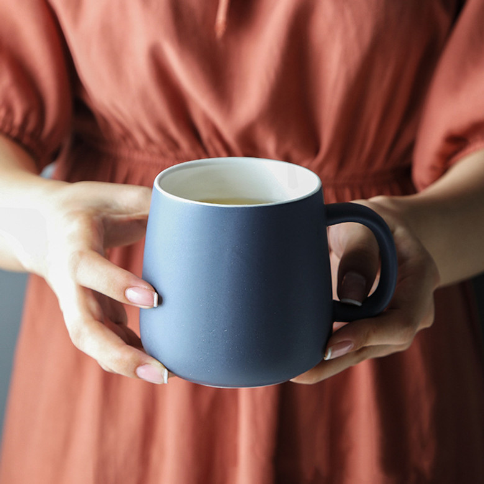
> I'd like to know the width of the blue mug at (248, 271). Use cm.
That'd be about 10.7 centimeters.
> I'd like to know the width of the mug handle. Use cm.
That'd be about 3.7 centimeters.
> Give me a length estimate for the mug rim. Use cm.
8.1 centimeters end to end.
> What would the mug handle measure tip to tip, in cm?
I'd say 5.3 centimeters.
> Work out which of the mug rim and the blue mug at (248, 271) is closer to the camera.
That would be the blue mug.
